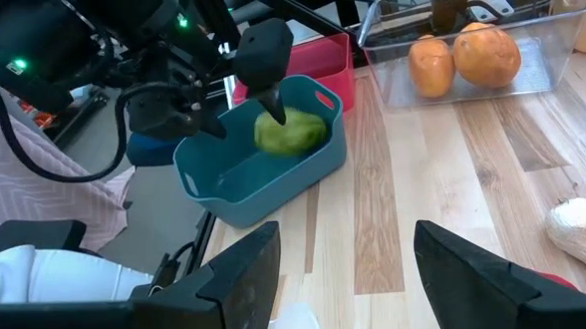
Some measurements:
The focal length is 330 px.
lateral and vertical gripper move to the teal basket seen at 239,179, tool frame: 0.12 m left, 0.10 m down
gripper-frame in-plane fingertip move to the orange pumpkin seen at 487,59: 0.19 m right, 0.06 m up
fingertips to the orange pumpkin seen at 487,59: 0.36 m
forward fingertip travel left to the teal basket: 0.34 m
